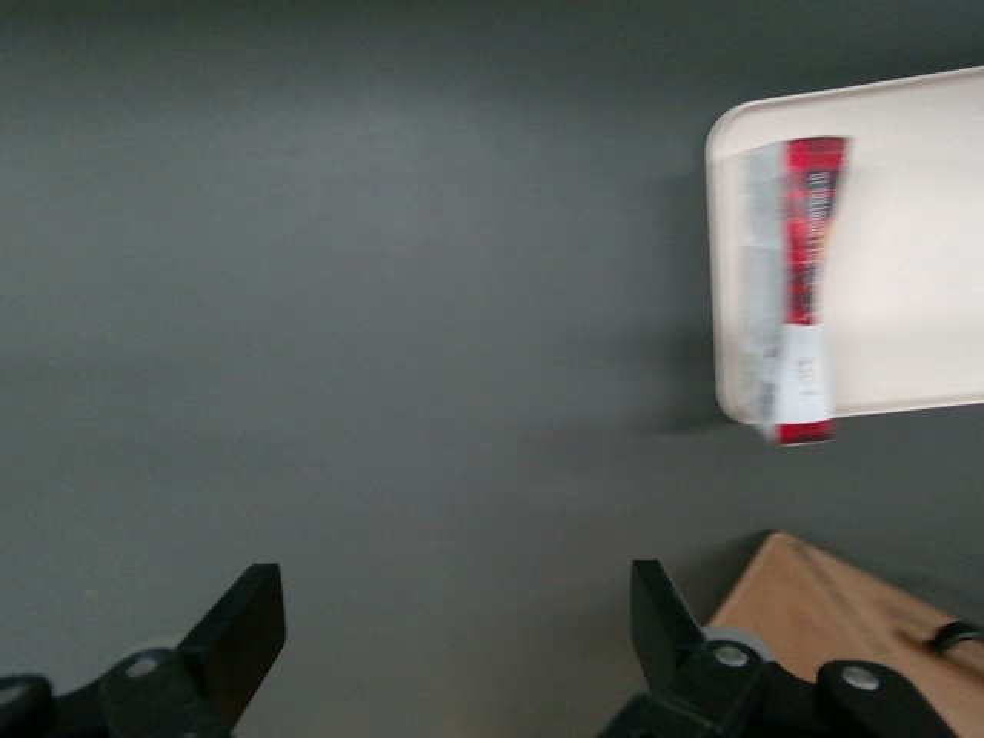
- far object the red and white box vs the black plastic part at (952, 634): the black plastic part
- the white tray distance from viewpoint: 0.49 metres
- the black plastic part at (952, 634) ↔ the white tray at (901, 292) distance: 0.26 metres
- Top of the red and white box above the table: 0.11 metres
